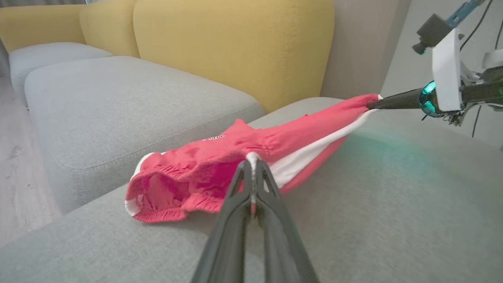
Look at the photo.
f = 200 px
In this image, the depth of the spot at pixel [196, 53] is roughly 883mm.
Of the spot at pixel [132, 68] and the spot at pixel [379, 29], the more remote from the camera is the spot at pixel [132, 68].
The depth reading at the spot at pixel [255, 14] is 633mm.
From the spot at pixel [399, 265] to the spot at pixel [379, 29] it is 784mm.
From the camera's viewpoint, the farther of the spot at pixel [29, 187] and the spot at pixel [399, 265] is the spot at pixel [29, 187].
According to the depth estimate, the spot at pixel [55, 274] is 158mm from the camera.
